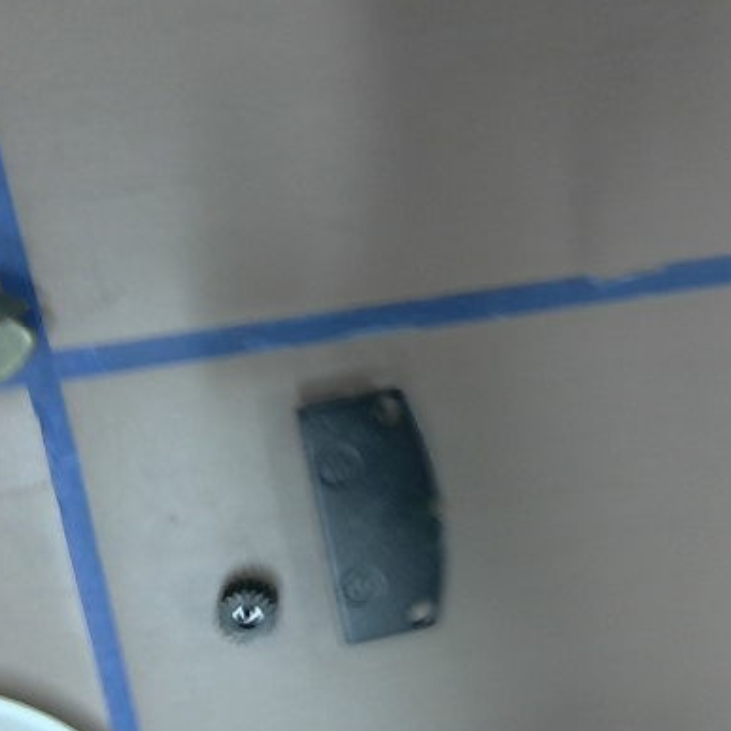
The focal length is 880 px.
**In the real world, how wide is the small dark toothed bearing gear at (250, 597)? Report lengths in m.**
It's about 0.020 m across.

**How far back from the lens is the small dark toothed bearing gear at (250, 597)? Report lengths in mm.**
About 298 mm from the camera.

